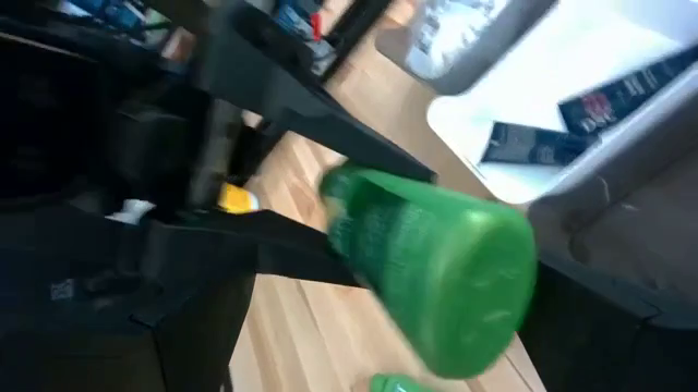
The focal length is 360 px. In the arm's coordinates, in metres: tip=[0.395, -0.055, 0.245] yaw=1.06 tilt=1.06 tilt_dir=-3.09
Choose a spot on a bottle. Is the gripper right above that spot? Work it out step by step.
Bottle: at (432, 244)
Going straight down, the gripper lands at: (380, 255)
Error right in the image ~ 0.030 m
Error up in the image ~ -0.009 m (measured parallel to the ground, though from here the point appears above the landing spot)
Image right, in the arm's axes = (cos(yaw), sin(yaw)) = (cos(1.06), sin(1.06)) = (0.489, 0.872)
Image up, in the arm's axes = (-sin(yaw), cos(yaw)) = (-0.872, 0.489)
Move = error right * image right + error up * image up = 0.030 * (0.489, 0.872) + (-0.009) * (-0.872, 0.489) = (0.023, 0.022) m
New position = tip + move = (0.395, -0.055) + (0.023, 0.022) = (0.418, -0.033) m
Length of the move = sqrt(0.023**2 + 0.022**2) = 0.032 m
Lined up (within 0.02 m)? 0.032 >= 0.02, so no
